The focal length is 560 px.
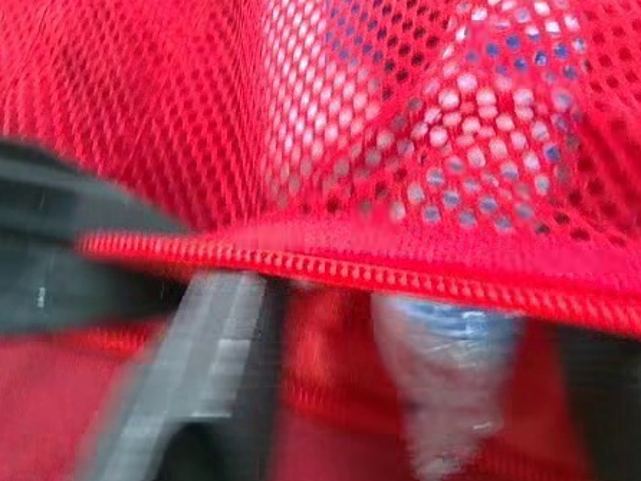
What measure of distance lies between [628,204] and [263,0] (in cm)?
9.9

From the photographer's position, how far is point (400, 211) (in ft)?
0.284

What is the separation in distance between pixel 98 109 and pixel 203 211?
0.139ft

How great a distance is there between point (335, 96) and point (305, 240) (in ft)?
0.166

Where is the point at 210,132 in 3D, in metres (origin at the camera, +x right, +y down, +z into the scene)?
(-0.028, -0.028, 0.142)

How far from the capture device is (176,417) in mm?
59

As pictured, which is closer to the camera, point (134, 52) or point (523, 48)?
point (523, 48)

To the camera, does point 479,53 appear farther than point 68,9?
No

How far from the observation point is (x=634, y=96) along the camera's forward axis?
0.324 feet

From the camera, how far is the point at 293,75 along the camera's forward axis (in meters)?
0.123

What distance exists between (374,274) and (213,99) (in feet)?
0.316

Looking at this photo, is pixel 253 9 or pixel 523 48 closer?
pixel 523 48

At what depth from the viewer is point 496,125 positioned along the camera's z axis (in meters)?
0.094

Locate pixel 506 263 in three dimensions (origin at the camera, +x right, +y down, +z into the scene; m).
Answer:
(0.023, 0.003, 0.066)

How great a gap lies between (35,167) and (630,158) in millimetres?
101

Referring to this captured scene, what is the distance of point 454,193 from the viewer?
0.086 meters

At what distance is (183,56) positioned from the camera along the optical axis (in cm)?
16.0

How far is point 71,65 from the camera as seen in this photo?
0.499 feet

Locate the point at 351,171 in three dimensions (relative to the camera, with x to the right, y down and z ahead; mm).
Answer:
(6, -13, 103)

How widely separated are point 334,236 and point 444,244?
0.015m

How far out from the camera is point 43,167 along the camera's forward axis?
0.096 meters
